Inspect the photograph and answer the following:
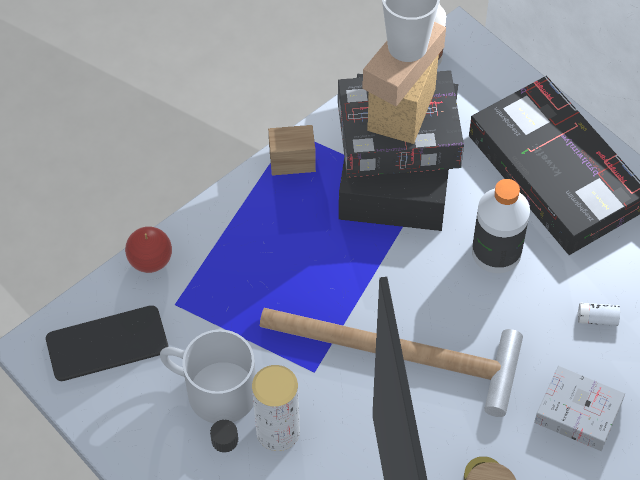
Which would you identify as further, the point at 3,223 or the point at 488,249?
the point at 3,223

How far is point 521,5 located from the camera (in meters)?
2.30

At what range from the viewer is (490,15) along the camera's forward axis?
2384mm

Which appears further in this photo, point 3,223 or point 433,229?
point 3,223

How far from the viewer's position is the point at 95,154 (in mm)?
3140

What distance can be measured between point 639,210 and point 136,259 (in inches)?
26.01

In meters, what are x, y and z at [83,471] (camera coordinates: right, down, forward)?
(-0.417, 0.408, 2.787)

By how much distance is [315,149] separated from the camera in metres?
2.15

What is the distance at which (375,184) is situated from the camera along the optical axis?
6.693 feet

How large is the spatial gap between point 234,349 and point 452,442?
0.29 metres

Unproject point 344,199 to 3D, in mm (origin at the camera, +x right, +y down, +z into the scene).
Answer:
(32, -52, 2047)

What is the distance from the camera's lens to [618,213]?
204.6cm

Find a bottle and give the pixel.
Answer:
[500,228]

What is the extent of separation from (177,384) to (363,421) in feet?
0.78

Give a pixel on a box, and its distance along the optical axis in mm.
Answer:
(579, 408), 1914 mm

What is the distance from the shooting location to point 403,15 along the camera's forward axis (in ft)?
6.27

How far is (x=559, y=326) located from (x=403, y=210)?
0.818 ft

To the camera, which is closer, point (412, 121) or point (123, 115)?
point (412, 121)

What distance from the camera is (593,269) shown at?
2.05 metres
